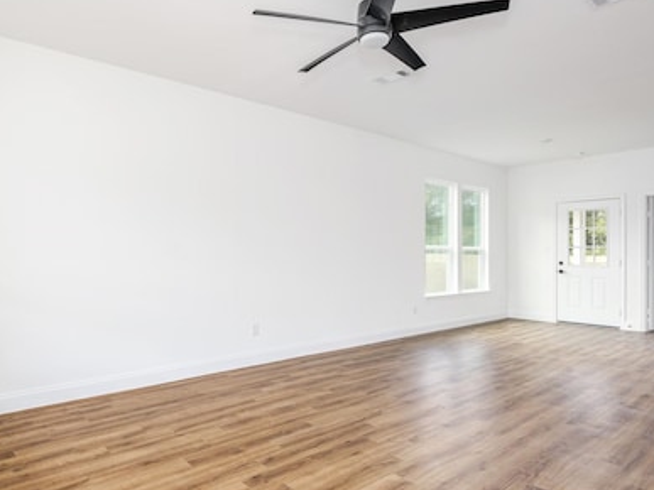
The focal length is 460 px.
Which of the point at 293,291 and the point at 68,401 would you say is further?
the point at 293,291

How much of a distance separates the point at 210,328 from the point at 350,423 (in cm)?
181

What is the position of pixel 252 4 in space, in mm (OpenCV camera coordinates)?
(-479, -1509, 2885)

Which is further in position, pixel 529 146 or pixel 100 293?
pixel 529 146

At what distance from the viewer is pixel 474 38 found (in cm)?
341

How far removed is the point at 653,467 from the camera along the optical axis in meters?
2.65

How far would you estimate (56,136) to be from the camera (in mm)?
3463

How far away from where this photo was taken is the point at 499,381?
433cm

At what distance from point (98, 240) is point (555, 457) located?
3584mm

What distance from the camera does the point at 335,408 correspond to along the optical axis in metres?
3.50

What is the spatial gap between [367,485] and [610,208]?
22.4 feet

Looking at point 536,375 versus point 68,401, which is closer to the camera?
point 68,401

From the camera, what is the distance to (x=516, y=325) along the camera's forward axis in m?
7.64

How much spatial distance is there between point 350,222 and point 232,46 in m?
2.80

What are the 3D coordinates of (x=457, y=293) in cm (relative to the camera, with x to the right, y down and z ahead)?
(203, 77, 741)

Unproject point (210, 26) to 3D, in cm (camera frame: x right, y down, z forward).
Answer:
(-82, -151, 315)

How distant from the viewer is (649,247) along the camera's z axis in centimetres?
716

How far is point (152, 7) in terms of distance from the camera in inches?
115

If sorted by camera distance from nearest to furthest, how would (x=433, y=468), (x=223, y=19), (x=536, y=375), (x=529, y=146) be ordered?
1. (x=433, y=468)
2. (x=223, y=19)
3. (x=536, y=375)
4. (x=529, y=146)

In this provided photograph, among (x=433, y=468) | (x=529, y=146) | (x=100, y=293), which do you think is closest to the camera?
(x=433, y=468)

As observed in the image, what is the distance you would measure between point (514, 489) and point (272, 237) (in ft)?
10.7

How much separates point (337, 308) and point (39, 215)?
3.36 meters

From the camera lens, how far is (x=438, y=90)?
4.51 m
